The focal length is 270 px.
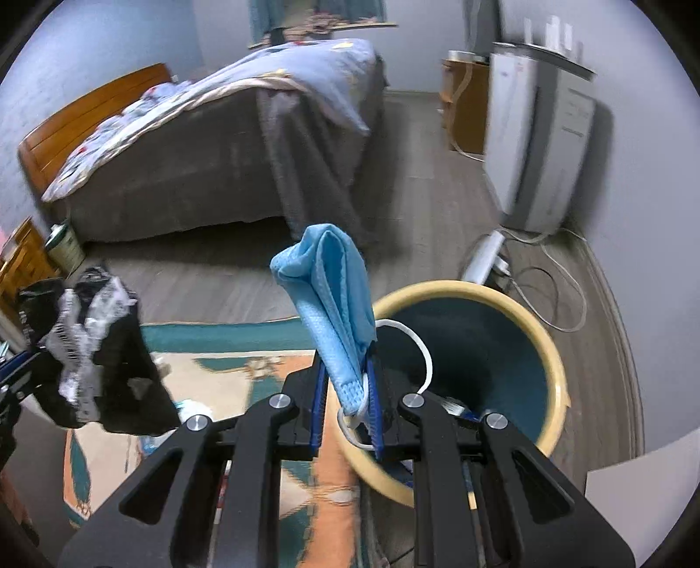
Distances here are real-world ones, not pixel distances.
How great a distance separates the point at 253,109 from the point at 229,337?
48.2 centimetres

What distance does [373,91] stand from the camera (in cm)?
112.6

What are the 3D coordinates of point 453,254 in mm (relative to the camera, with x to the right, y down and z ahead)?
(300, -89, 709)

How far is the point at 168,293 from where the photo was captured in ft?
2.430

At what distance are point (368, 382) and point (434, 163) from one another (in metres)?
1.227

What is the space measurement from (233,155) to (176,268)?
489 mm

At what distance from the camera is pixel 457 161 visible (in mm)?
1101

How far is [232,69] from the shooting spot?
51.0 cm

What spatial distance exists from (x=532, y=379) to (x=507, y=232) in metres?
0.645

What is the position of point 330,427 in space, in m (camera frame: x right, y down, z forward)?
(-0.016, 0.142, 0.245)

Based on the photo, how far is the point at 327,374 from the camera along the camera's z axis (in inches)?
4.03

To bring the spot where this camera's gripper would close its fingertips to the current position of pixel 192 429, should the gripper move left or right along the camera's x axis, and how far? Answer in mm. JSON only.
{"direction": "left", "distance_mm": 46}

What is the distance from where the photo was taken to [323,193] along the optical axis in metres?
0.589

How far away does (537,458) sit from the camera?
0.153 feet

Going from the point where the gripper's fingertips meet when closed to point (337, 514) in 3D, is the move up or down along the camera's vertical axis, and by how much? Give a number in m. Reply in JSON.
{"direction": "down", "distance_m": 0.178}

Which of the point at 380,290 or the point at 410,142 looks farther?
the point at 410,142

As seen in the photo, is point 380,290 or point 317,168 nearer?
point 317,168

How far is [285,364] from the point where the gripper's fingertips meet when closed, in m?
0.187

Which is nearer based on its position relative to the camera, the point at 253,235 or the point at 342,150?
the point at 342,150

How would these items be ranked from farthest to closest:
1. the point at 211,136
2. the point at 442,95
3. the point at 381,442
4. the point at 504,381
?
the point at 442,95
the point at 211,136
the point at 504,381
the point at 381,442

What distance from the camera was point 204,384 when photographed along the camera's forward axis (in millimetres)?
292

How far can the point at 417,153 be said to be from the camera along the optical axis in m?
1.182

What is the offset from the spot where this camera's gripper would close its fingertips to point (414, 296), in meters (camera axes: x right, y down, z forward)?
(0.079, -0.025, 0.182)

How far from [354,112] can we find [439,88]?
97.32 inches

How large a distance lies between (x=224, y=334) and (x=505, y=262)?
0.684m

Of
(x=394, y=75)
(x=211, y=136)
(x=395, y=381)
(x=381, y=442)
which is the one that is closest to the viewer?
(x=381, y=442)

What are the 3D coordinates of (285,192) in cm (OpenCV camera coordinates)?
(-12.8, -19.6, 53.2)
